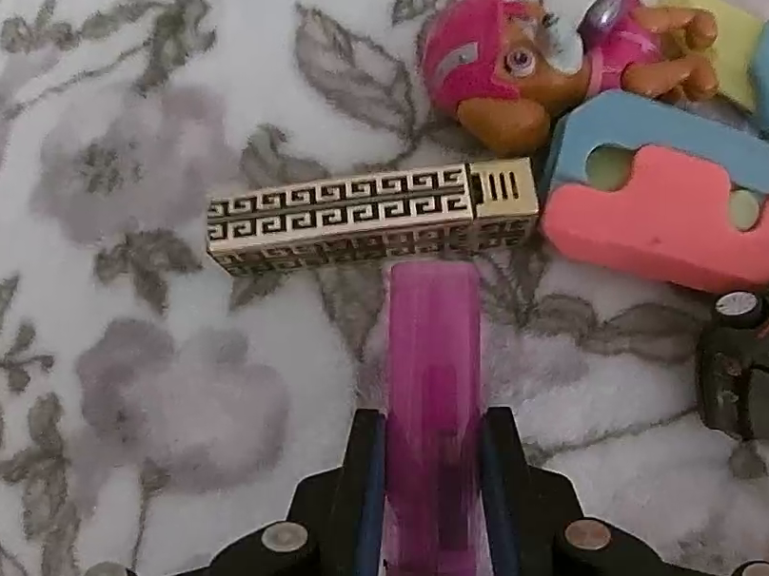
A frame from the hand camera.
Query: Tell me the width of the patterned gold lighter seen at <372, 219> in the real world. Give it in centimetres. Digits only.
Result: 2.1
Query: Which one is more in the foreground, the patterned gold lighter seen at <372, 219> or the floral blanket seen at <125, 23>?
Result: patterned gold lighter
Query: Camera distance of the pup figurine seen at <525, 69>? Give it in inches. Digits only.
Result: 5.3
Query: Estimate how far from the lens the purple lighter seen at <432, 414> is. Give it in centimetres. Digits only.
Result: 11.7
